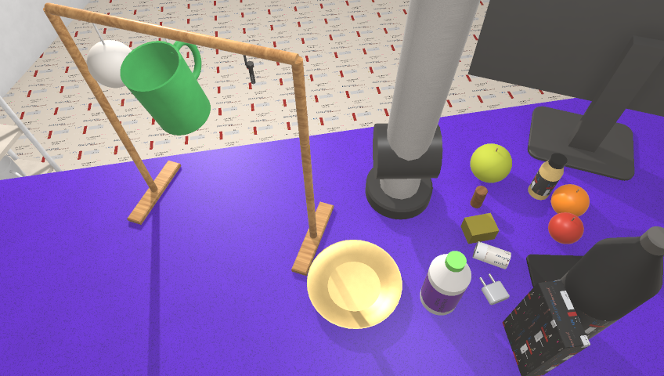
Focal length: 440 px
estimated depth of the mug seen at x=174, y=96: 0.561 metres.
the block seen at x=479, y=228 range from camera: 0.838 metres.
the box seen at x=544, y=330/the spot at x=594, y=122 closer to camera: The box seen at x=544, y=330.
closer to viewer the spot at x=447, y=307 vs the spot at x=621, y=126: The spot at x=447, y=307.
